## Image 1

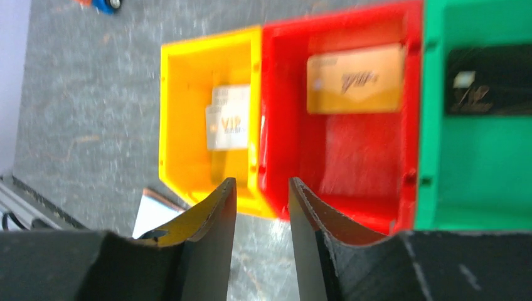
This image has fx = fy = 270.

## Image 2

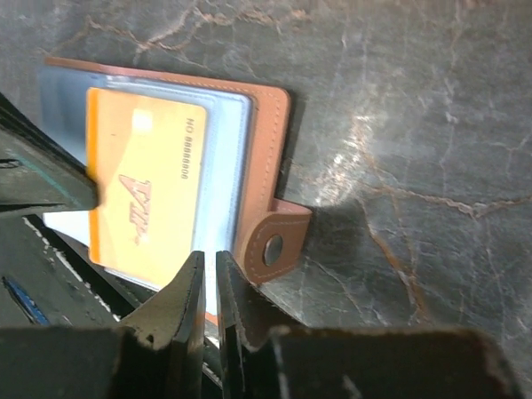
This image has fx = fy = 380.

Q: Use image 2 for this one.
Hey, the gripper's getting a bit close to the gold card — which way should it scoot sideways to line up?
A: Left.
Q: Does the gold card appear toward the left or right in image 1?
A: Right.
